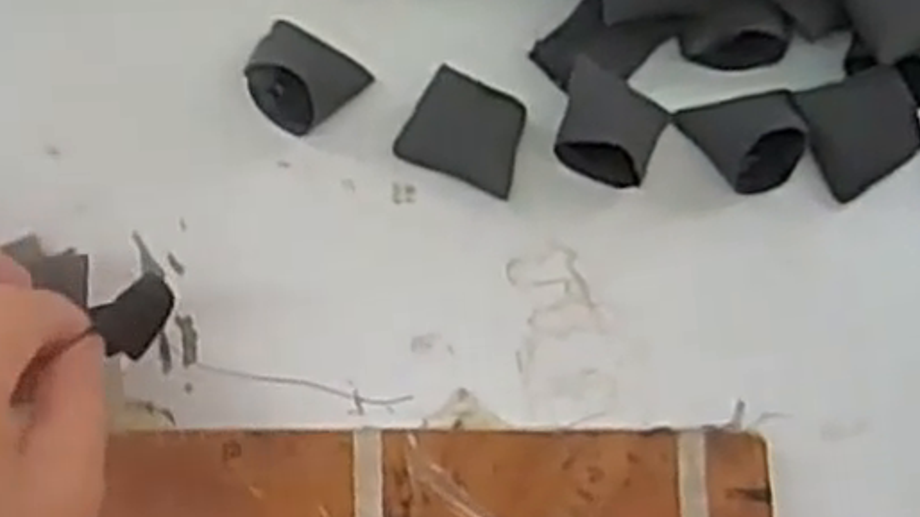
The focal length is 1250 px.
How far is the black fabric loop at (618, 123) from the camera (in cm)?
43.9
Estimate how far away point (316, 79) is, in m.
0.441
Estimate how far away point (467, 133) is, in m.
0.435
